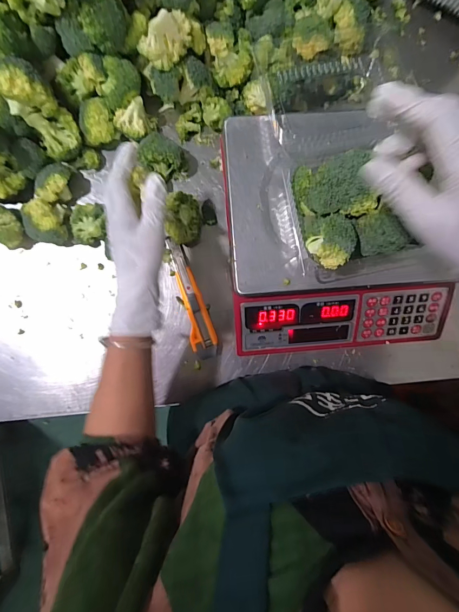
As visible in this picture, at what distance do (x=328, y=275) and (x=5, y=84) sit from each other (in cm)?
45.1

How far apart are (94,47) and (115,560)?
0.555 metres

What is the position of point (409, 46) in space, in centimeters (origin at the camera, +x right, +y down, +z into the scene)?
(28.4, -40.9, 54.5)

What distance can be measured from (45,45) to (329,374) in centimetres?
57.1

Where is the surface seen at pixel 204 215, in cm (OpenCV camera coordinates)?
(-3.7, -13.7, 52.5)

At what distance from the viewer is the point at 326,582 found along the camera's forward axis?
200 millimetres

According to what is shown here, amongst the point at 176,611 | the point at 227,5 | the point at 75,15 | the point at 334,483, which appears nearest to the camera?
the point at 176,611

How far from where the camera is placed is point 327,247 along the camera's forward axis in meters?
0.344

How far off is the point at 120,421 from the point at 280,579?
0.217m

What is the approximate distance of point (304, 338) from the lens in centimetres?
49.0

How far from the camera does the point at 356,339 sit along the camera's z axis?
498mm

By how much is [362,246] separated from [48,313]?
1.464 ft

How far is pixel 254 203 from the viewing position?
1.400 feet

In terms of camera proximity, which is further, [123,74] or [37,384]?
[37,384]

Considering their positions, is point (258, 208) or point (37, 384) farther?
point (37, 384)

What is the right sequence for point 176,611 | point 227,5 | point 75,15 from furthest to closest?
point 227,5, point 75,15, point 176,611

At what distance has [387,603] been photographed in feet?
0.631

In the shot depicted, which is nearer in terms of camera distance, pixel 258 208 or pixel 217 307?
pixel 258 208

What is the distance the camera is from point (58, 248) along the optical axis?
513mm

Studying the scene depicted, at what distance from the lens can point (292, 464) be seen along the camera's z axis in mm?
260

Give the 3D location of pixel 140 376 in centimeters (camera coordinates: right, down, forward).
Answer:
(-9.8, 7.8, 38.0)

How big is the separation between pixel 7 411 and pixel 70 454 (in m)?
0.235

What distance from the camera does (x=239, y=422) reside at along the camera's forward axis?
1.043 feet
